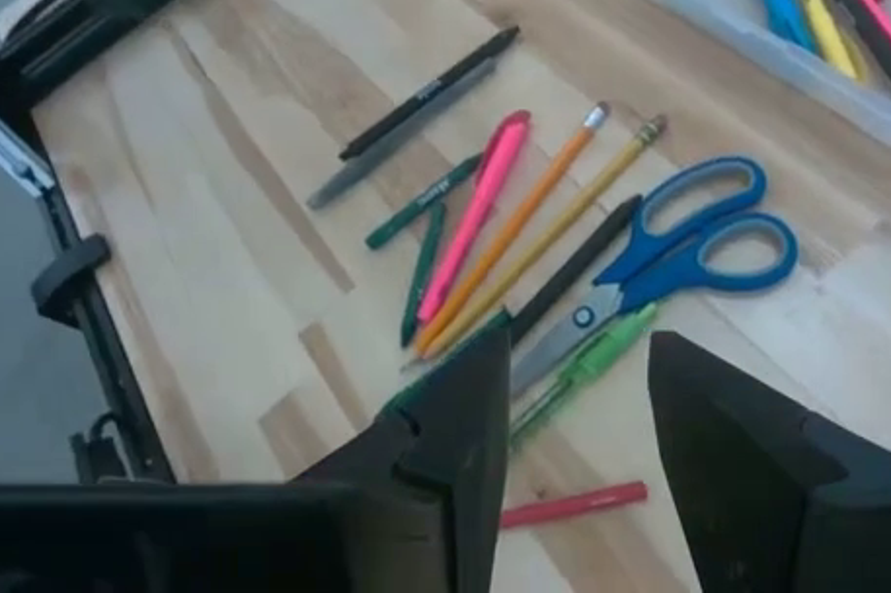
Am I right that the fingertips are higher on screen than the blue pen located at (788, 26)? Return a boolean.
False
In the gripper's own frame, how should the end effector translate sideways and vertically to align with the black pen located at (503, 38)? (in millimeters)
22 millimeters left; 38 millimeters up
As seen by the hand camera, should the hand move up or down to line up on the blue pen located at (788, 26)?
Up
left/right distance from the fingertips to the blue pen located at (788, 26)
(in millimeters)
138 millimeters right
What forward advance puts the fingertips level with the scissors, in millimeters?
194 millimeters
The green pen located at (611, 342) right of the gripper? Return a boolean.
True
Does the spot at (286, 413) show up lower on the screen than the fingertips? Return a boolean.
True
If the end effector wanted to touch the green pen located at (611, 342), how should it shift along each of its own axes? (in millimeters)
33 millimeters right; 95 millimeters down; 174 millimeters forward
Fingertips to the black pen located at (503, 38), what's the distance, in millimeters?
345 millimeters
